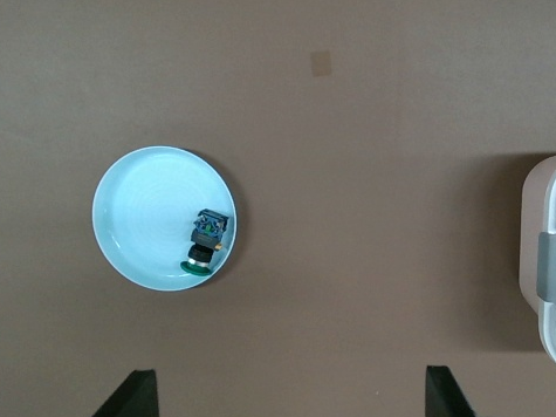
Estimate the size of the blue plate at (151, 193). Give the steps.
Real span ≈ 18.3 cm
Edge pixels: (164, 147), (164, 289)
Span in the image = 289 - 147 = 142 px
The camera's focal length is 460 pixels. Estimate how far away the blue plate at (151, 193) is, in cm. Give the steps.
Distance from the camera = focal length × real span / span in the image = 460 × 18.3 / 142 = 59.3 cm
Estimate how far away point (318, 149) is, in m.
0.565
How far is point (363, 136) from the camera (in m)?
0.560
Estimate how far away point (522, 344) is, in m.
0.586
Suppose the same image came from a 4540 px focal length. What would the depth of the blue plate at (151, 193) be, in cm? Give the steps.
Distance from the camera = focal length × real span / span in the image = 4540 × 18.3 / 142 = 585.1 cm
